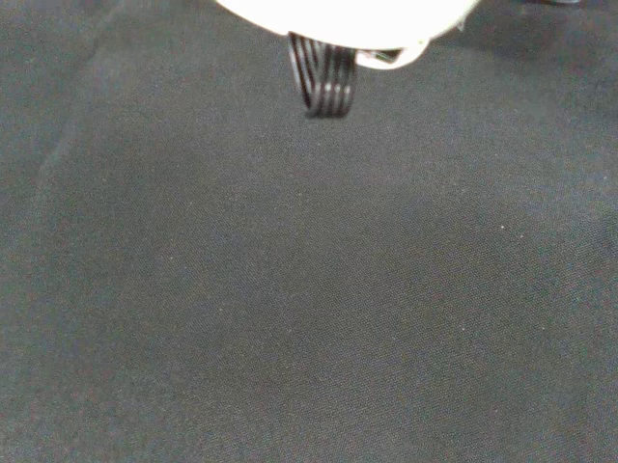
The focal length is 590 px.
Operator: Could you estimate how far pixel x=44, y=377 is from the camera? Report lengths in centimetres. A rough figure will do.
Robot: 22 cm.
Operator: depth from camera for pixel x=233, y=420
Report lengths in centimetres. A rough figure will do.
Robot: Its depth is about 21 cm.
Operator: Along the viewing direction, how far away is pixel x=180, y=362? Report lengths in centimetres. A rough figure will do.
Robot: 22 cm.
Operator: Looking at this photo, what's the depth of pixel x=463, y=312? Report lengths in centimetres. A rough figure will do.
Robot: Around 21 cm.
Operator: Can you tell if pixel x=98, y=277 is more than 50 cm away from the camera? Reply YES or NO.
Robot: NO.
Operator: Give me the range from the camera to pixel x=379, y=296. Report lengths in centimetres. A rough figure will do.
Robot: Roughly 22 cm.
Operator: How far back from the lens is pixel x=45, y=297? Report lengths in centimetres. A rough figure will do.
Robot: It's 23 cm away.
